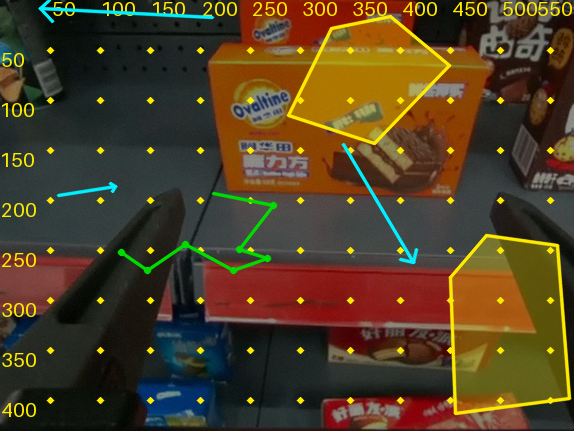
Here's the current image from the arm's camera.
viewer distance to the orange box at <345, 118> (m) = 0.254
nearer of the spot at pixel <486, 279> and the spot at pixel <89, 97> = spot at pixel <486, 279>
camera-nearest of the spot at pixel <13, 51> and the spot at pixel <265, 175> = spot at pixel <265, 175>
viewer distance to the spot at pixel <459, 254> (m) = 0.246
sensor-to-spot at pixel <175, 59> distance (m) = 0.463
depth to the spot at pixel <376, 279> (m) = 0.245
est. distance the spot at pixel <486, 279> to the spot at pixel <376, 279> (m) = 0.067
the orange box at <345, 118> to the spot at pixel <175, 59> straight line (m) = 0.290
